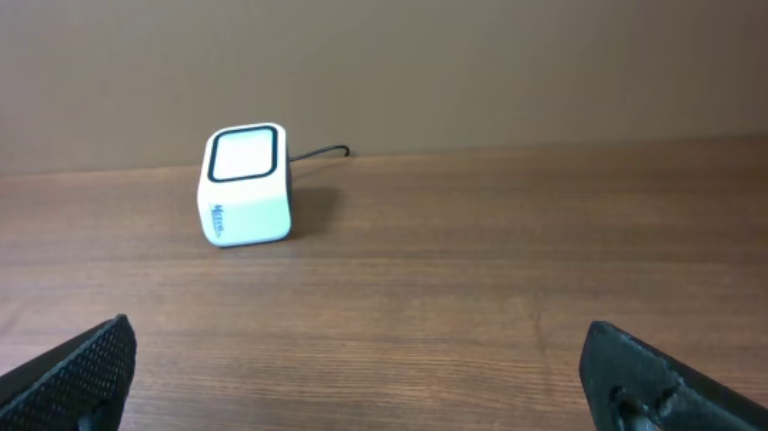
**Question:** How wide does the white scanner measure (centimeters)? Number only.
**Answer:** 9.1

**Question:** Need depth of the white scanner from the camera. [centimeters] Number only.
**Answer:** 45.4

